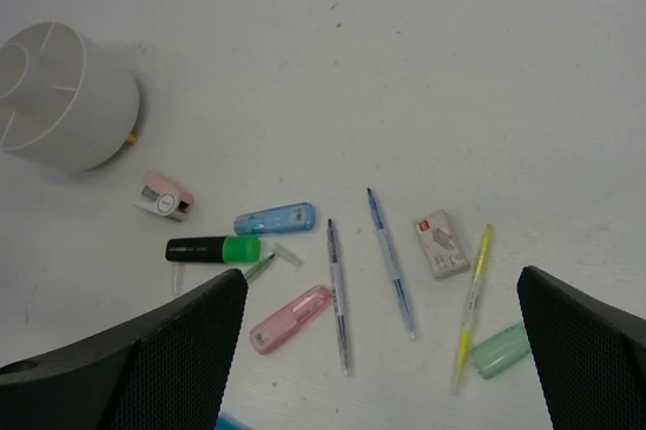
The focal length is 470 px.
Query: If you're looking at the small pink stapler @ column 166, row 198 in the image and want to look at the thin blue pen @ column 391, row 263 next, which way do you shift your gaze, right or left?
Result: right
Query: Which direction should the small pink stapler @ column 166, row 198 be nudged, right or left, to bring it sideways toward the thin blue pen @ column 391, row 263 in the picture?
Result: right
